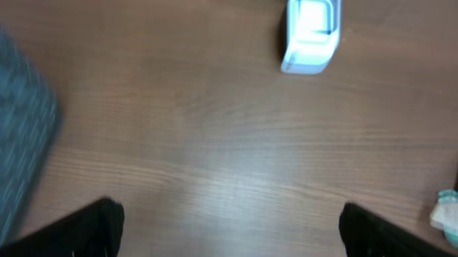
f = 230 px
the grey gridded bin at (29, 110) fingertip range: 0.302 m
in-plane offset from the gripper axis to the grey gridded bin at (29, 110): 0.238 m left / 0.028 m down
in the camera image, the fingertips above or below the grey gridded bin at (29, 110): below
